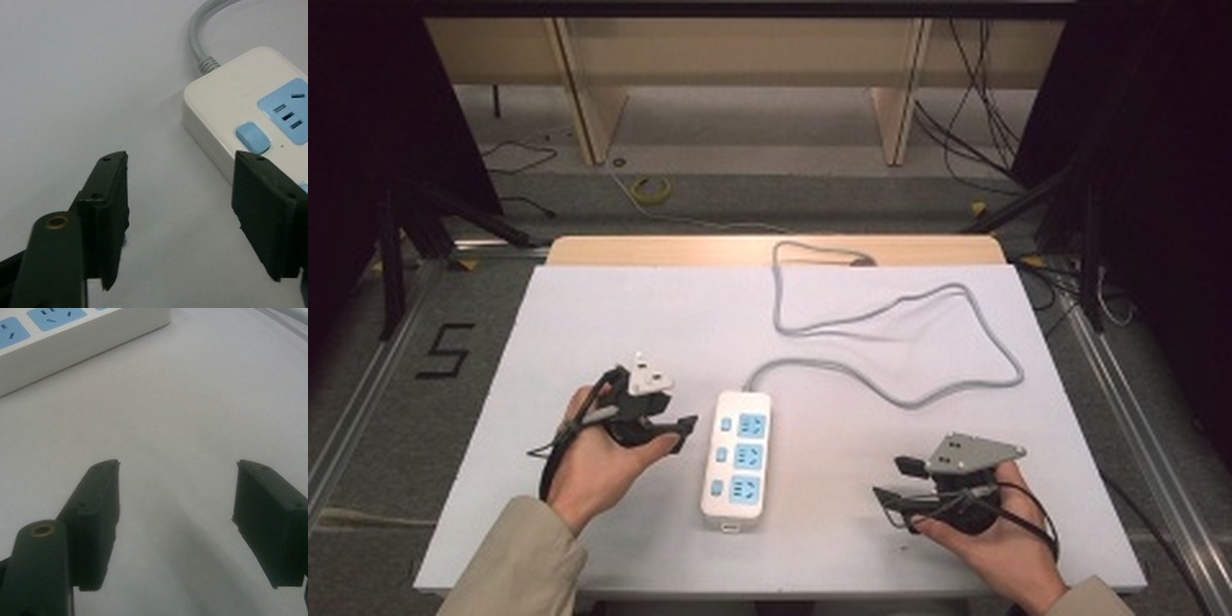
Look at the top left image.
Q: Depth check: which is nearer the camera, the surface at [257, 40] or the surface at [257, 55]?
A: the surface at [257, 55]
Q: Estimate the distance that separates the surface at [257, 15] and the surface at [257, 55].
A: 0.085 meters
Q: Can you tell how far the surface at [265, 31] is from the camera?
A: 0.226 meters
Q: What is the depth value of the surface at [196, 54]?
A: 0.196 meters
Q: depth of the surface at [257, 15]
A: 0.236 meters
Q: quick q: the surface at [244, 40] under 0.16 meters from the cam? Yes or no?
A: no
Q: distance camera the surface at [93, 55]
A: 0.223 meters
